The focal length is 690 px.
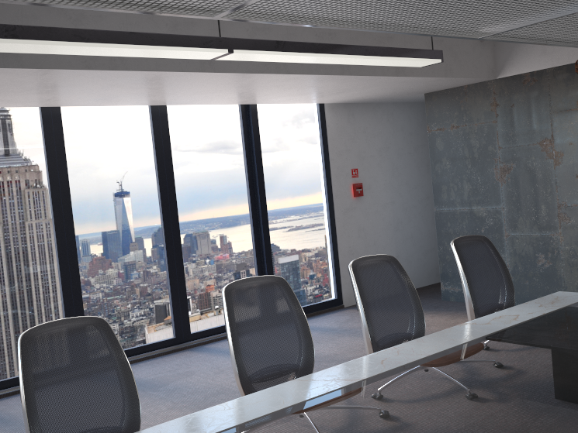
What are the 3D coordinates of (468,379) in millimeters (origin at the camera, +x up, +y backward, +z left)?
(-694, -2954, -763)

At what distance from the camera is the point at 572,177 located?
707 centimetres

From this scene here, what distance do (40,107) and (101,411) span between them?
424cm

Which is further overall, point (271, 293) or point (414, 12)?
point (271, 293)

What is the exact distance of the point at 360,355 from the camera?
20.7ft

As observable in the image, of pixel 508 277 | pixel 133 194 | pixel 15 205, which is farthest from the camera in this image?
pixel 133 194

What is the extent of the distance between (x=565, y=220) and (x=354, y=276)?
408 centimetres

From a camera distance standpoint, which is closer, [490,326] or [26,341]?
[26,341]

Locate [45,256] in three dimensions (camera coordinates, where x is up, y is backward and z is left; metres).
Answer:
(-0.37, -6.36, 2.28)

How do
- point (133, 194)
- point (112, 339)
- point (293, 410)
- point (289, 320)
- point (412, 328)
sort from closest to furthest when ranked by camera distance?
1. point (293, 410)
2. point (112, 339)
3. point (289, 320)
4. point (412, 328)
5. point (133, 194)

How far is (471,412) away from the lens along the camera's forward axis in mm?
2558

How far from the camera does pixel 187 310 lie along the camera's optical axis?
24.0ft

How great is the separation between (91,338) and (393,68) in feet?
14.8

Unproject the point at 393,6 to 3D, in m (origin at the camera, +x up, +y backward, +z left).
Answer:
(0.84, -2.76, -0.42)

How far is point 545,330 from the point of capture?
12.0 ft

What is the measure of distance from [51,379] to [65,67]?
8.09 feet

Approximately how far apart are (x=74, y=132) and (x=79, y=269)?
4.34 ft

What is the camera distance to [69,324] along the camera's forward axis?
2932 mm

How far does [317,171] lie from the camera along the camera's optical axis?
846 cm

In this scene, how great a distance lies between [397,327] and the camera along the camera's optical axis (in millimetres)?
4005

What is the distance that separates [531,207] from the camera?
746 centimetres

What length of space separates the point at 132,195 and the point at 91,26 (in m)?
2.55

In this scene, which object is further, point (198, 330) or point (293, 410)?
point (198, 330)
